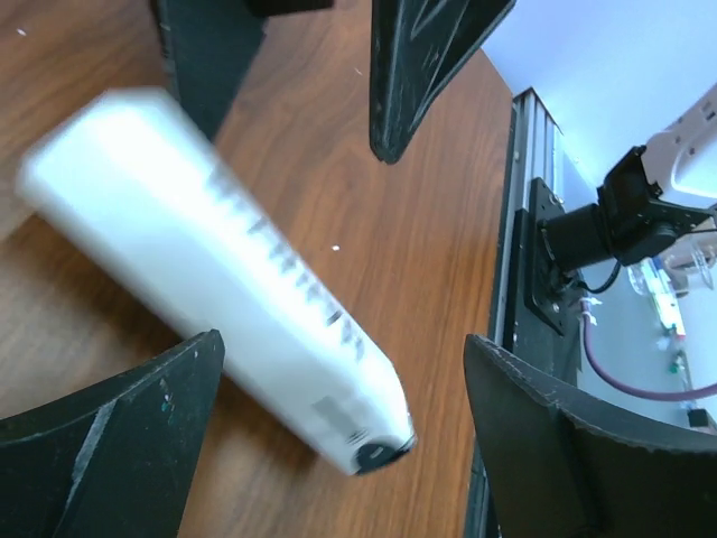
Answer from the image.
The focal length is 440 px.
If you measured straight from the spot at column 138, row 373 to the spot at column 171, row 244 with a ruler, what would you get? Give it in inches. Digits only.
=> 1.9
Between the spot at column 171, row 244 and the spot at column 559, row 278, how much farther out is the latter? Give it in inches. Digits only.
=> 13.0
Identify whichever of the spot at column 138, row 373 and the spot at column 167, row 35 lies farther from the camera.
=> spot at column 167, row 35
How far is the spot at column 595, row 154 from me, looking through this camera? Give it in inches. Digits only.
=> 27.9
